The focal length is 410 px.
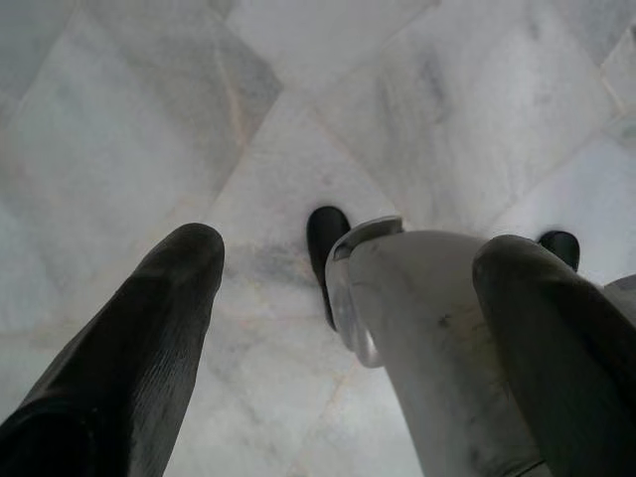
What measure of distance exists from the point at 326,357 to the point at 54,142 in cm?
53.4

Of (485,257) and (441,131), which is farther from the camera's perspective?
(441,131)

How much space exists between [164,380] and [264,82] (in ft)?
1.967

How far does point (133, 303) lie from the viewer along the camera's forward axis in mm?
66

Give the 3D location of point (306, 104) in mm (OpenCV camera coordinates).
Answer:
(-22, -197, 609)

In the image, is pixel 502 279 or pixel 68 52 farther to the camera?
pixel 68 52

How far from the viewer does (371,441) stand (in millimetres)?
647

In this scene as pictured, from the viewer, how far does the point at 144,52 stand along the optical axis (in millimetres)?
606

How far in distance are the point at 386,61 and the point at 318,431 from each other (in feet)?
1.922

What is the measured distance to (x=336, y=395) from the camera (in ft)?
2.103

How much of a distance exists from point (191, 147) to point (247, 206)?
123 mm

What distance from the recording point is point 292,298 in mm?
628

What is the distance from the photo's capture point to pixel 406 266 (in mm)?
164

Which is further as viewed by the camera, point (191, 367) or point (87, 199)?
point (87, 199)

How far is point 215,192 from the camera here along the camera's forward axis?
24.32 inches

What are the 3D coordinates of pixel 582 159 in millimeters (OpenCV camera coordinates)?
(404, -119, 623)

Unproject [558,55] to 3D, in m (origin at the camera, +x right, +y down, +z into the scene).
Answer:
(0.362, -0.275, 0.613)

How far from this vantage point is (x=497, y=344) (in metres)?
0.088

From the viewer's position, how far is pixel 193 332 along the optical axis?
82mm

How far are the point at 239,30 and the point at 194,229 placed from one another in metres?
0.592

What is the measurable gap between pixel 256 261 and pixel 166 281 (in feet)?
1.828
